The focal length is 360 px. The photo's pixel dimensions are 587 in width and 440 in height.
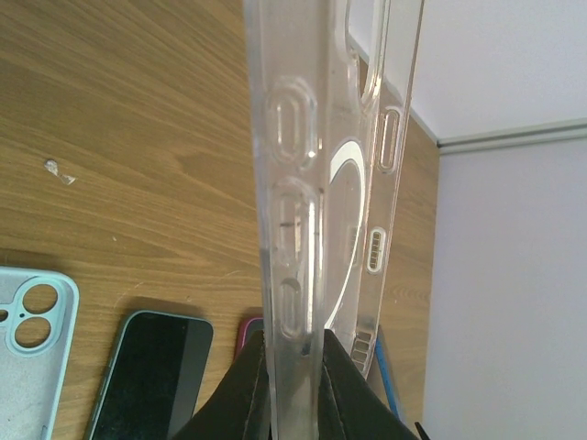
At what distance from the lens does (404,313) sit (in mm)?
577

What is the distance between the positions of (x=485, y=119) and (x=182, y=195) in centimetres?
60.2

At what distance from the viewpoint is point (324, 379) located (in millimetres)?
69

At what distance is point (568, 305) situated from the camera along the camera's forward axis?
1.935 ft

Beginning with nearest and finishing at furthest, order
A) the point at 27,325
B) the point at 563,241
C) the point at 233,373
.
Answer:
the point at 233,373, the point at 27,325, the point at 563,241

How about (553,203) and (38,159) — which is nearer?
(38,159)

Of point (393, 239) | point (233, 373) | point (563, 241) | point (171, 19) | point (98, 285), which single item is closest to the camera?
point (233, 373)

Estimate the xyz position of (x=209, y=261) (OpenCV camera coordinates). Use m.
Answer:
(-0.065, 0.030, 0.283)

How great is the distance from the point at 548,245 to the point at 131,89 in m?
0.688

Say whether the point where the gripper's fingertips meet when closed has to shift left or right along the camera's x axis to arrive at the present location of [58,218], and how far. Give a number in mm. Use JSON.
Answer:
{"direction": "left", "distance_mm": 133}

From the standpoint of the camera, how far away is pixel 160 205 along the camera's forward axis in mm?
251

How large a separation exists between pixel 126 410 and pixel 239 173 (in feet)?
0.624

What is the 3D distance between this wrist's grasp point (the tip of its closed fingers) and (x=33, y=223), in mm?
175

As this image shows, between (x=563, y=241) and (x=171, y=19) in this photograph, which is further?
(x=563, y=241)

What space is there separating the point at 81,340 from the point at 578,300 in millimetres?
703

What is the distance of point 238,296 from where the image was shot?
30.6 centimetres

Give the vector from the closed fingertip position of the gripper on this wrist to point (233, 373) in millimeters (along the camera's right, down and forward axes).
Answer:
(-12, -5, -26)

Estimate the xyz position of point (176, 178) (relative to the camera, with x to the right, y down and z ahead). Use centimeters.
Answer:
(-8.4, -3.3, 26.1)

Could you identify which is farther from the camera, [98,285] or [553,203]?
[553,203]

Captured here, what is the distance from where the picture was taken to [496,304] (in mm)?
655

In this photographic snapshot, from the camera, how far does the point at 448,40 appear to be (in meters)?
0.456

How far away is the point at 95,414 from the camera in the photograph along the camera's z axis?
0.690 ft

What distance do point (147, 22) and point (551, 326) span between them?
713mm

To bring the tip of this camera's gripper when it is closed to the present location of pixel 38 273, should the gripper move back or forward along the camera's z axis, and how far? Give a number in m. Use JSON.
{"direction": "forward", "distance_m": 0.093}

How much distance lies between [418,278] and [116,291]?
1.716ft

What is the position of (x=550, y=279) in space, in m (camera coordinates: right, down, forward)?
(0.445, 0.095, 0.612)

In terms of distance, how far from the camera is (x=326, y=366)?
0.234 ft
